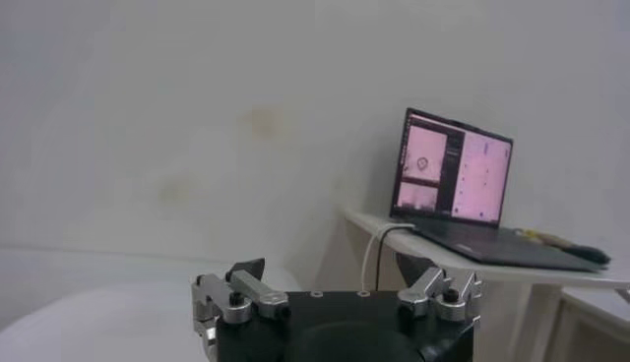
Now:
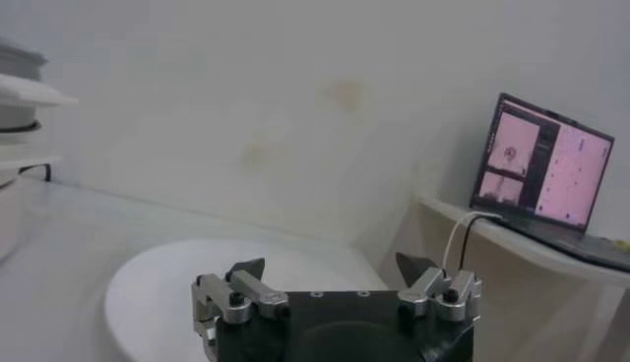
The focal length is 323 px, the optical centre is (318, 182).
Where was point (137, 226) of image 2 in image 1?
[33, 280]
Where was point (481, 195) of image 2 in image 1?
[400, 204]
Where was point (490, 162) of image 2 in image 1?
[405, 173]
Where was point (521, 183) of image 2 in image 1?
[435, 189]
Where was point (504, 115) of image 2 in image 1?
[412, 128]
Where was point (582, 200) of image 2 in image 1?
[492, 198]
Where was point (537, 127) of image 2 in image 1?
[445, 136]
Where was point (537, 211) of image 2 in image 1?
[454, 214]
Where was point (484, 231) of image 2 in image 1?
[394, 243]
